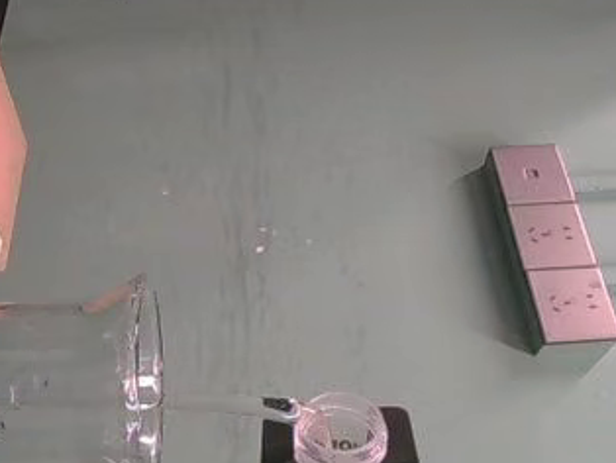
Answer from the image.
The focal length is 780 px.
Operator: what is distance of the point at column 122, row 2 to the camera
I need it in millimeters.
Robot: 1064
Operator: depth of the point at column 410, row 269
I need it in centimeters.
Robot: 88.5
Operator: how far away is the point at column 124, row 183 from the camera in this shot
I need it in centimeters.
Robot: 91.0
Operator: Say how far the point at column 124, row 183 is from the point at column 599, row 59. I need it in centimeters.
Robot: 68.3
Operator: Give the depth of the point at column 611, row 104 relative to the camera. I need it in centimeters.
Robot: 104.1
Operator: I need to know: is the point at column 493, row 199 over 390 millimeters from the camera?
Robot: Yes
